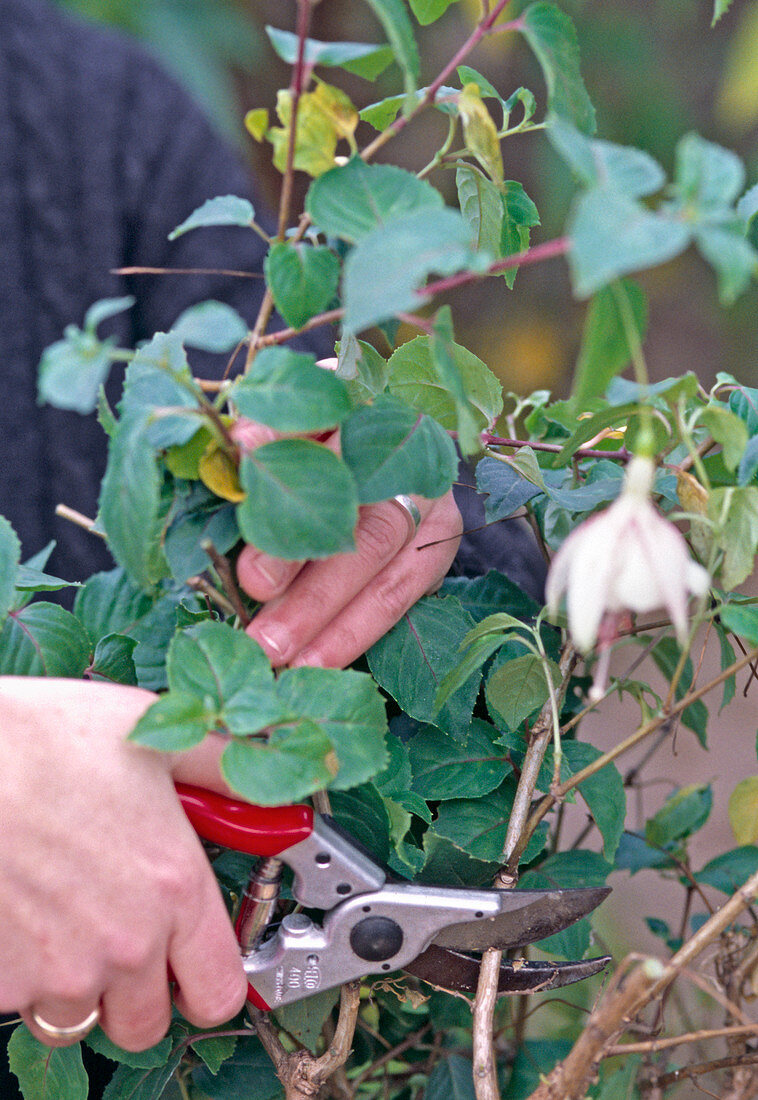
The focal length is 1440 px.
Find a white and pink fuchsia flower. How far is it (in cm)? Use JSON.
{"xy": [623, 565], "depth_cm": 38.0}
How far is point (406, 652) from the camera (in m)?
0.56
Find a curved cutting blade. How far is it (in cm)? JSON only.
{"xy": [508, 979], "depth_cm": 54.9}
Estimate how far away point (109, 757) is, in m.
0.46
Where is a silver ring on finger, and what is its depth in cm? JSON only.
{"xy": [67, 1030], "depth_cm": 49.8}
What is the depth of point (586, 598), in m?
0.38
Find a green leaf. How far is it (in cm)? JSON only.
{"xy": [133, 503], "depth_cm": 41.2}
